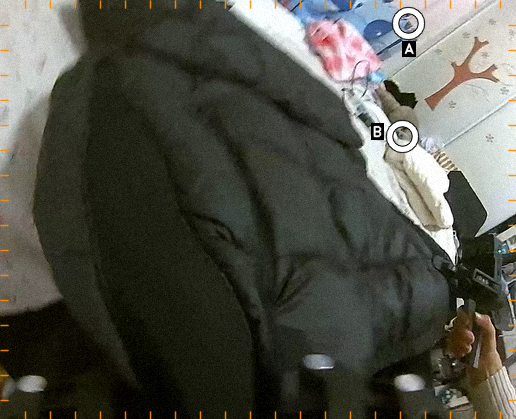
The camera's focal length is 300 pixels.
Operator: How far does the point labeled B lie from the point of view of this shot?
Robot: 124 centimetres
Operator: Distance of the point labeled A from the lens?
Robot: 144 centimetres
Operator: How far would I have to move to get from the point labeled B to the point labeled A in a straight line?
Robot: 90 centimetres
